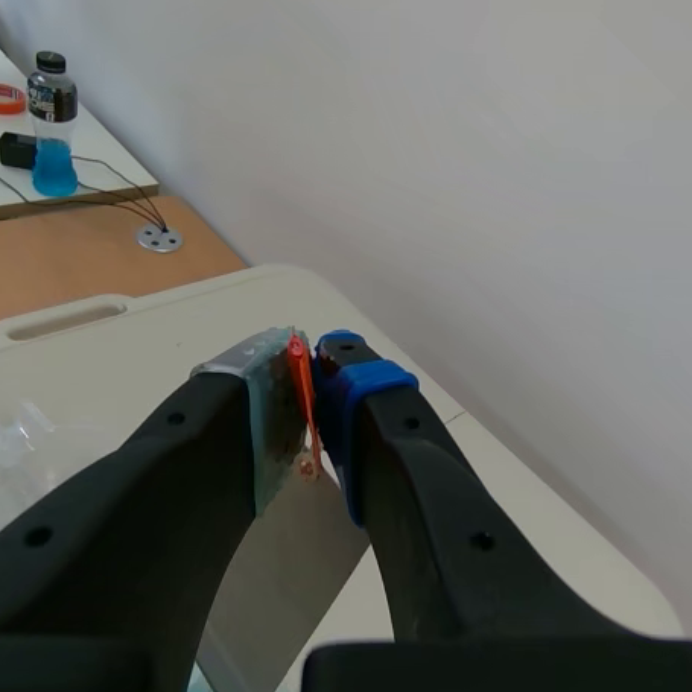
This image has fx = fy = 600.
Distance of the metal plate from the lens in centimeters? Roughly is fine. 100 cm
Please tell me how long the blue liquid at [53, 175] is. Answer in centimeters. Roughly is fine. 9 cm
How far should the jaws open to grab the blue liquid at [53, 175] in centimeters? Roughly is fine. 6 cm
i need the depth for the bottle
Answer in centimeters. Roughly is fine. 87 cm
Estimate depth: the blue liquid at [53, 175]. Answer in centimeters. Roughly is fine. 98 cm
